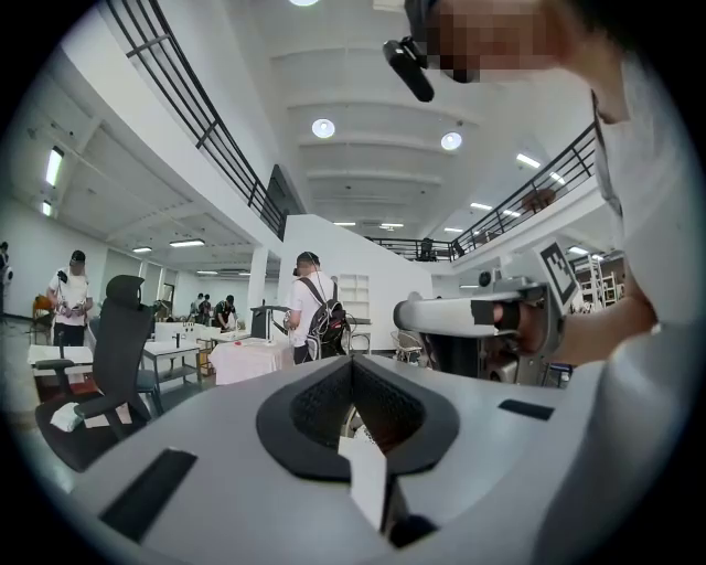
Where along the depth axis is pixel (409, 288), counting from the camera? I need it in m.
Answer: Looks like 3.8 metres.
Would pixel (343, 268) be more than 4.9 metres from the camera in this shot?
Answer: no
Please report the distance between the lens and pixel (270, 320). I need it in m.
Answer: About 2.4 metres.
